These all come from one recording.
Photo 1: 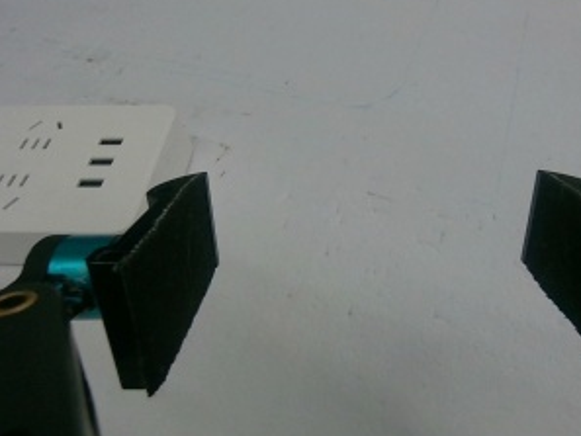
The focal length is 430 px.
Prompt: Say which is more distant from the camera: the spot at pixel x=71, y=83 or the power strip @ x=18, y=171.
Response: The spot at pixel x=71, y=83

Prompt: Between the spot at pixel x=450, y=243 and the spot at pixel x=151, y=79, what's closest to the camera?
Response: The spot at pixel x=450, y=243

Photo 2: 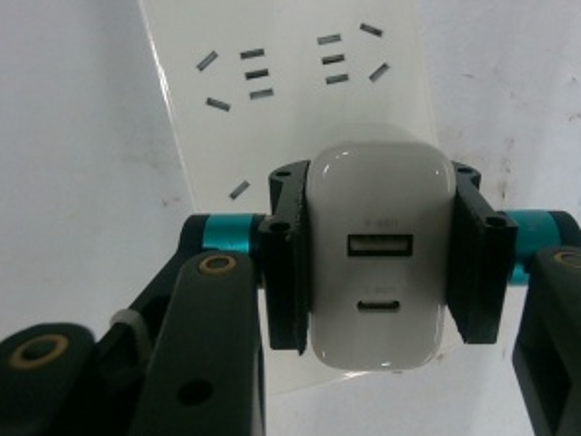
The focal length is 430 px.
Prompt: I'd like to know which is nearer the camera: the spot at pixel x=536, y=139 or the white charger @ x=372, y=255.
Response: The white charger @ x=372, y=255

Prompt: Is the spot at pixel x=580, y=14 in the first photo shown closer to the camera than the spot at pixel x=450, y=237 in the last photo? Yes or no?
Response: No

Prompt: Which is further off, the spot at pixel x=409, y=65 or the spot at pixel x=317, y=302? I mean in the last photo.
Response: The spot at pixel x=409, y=65

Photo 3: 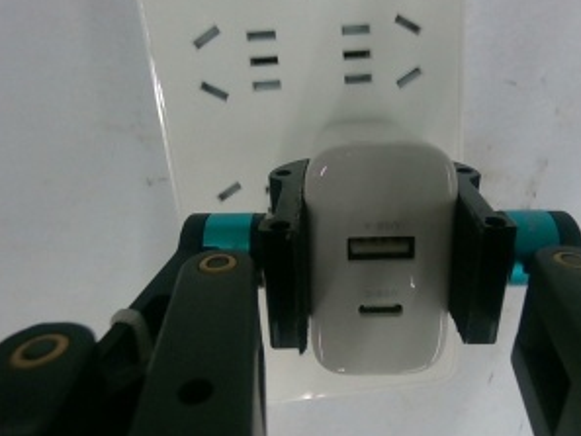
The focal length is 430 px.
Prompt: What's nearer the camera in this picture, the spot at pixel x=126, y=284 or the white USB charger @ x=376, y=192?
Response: The white USB charger @ x=376, y=192

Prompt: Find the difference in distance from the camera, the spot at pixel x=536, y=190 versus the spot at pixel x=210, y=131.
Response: 1.3 inches

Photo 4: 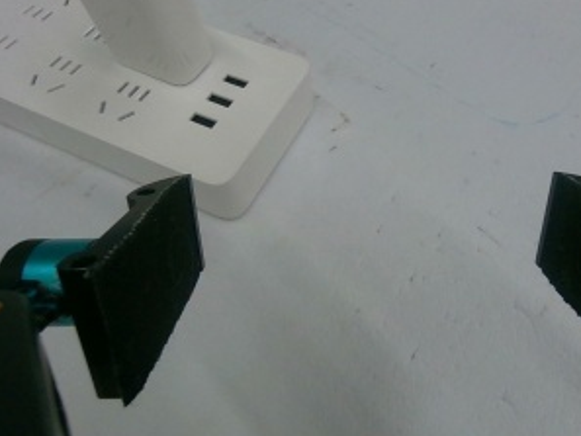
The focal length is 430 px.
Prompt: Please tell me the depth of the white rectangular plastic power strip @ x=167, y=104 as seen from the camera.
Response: 8.1 inches

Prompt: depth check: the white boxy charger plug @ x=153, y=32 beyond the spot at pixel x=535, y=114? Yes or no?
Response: No

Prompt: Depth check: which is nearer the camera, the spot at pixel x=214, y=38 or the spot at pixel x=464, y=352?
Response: The spot at pixel x=464, y=352

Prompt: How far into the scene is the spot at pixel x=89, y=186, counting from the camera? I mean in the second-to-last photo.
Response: 6.2 inches

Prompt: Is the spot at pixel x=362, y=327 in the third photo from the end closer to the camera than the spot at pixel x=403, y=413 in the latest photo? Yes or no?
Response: Yes

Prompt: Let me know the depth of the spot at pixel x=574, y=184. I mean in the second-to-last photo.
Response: 6.1 inches

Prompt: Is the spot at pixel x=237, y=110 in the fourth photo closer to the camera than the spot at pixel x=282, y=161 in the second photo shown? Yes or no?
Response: No

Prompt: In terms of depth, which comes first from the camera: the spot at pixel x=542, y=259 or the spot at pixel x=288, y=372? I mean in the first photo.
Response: The spot at pixel x=542, y=259

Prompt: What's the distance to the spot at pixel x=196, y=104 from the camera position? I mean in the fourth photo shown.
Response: 8.0 inches

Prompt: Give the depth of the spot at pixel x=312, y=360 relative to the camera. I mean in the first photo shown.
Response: 7.0 inches

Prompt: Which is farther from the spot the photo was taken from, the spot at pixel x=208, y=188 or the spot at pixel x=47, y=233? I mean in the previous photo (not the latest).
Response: The spot at pixel x=47, y=233

